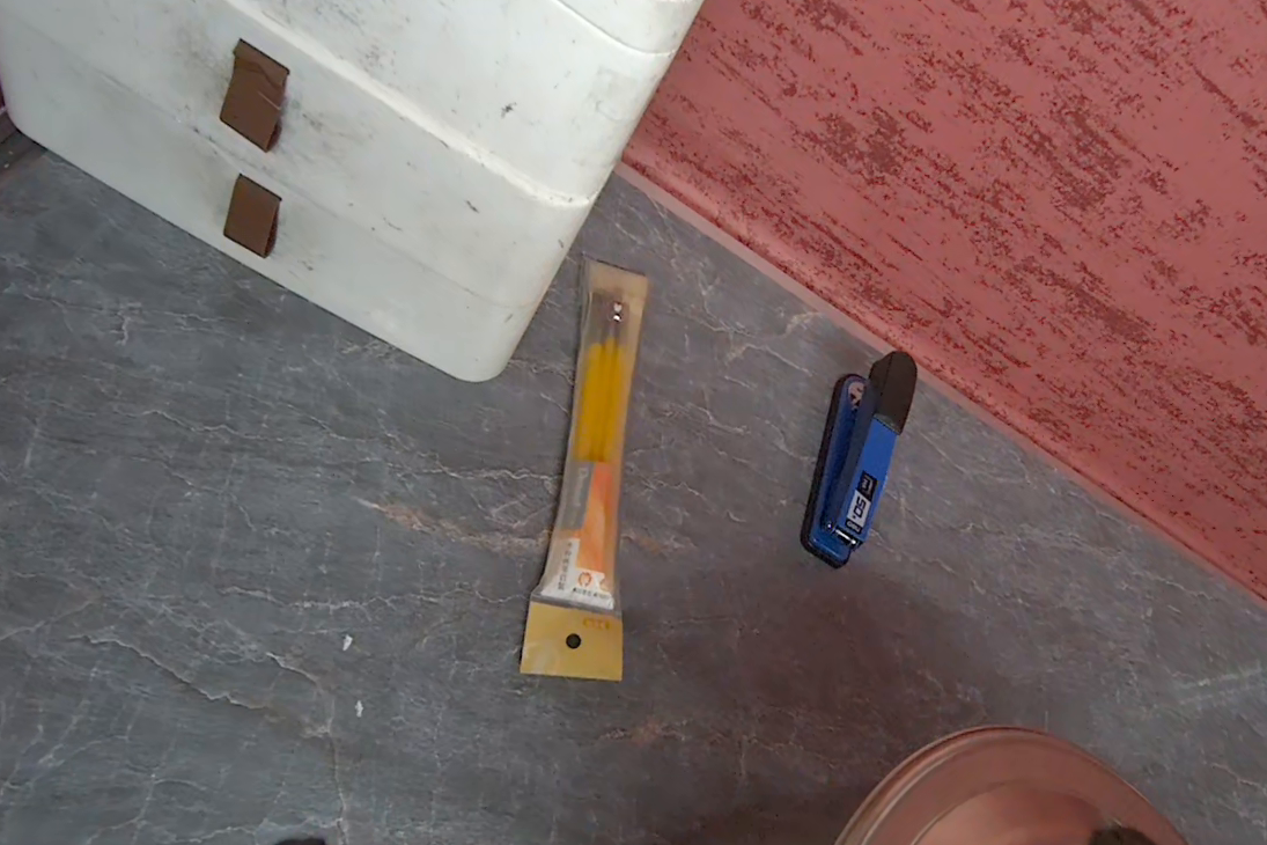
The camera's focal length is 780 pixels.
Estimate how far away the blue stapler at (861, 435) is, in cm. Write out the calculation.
Physical size ~ 14.6 cm
Edges: (827, 562), (883, 357)
Size in the image = sqrt((883 - 827)**2 + (562 - 357)**2) = 213 px
Distance from the camera = focal length * physical size / size in the image = 780 * 14.6 / 213 = 53.5 cm
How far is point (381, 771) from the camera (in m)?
0.349
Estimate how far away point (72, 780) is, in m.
0.297
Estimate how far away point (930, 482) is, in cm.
61.3
